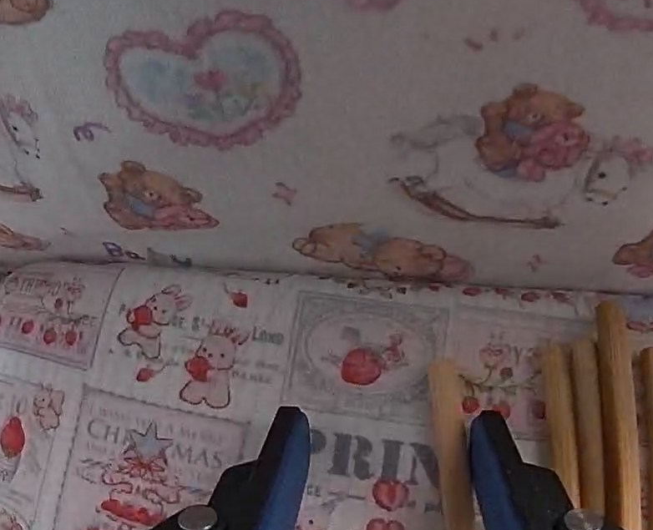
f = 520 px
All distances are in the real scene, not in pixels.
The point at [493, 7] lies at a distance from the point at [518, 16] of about 4 millimetres.
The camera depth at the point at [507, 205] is 108 millimetres.
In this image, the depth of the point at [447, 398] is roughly 125 millimetres.
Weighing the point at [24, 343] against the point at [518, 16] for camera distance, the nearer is the point at [518, 16].
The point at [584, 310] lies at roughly 134 millimetres from the camera.
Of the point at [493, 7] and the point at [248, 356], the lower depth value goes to the point at [493, 7].
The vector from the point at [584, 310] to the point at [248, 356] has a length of 97 millimetres.
